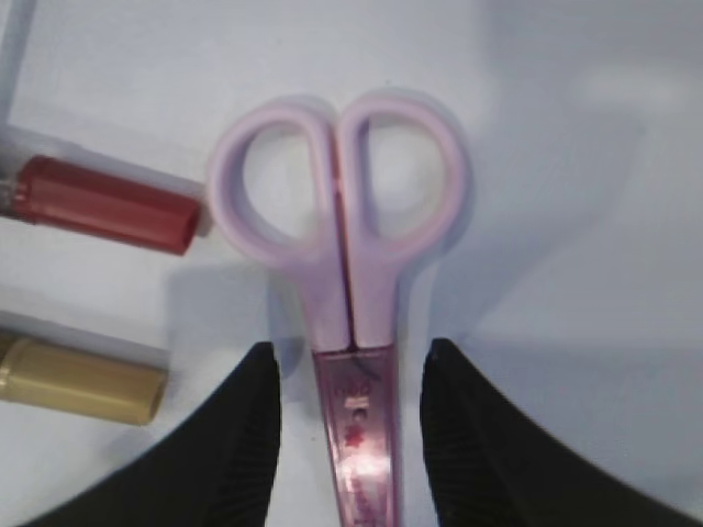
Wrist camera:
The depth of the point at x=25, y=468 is 0.14 meters.
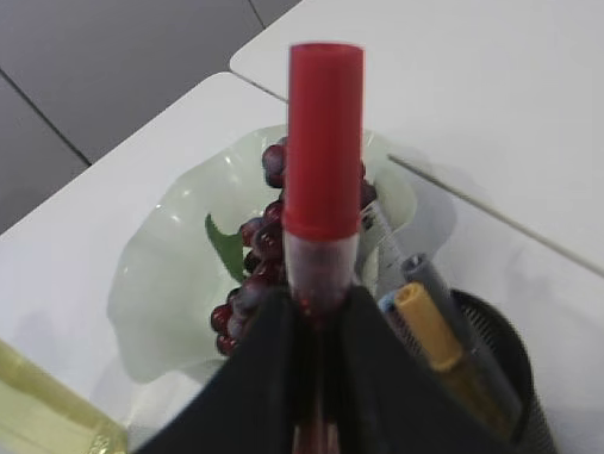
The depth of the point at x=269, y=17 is 1.17 meters.
